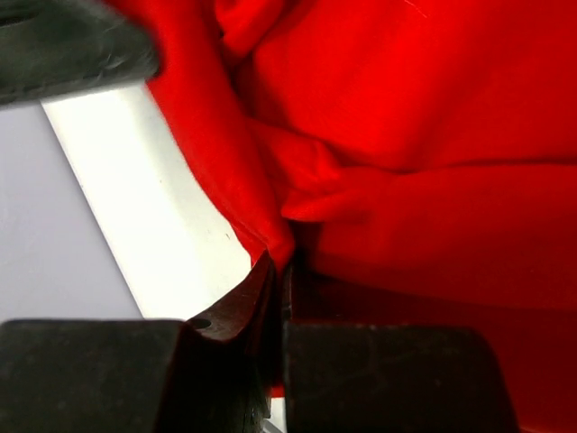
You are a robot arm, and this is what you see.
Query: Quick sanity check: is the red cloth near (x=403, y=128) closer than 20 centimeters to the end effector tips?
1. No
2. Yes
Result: 2
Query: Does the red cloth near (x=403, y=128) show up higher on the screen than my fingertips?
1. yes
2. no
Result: 1
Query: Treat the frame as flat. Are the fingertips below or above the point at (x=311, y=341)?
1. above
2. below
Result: 1
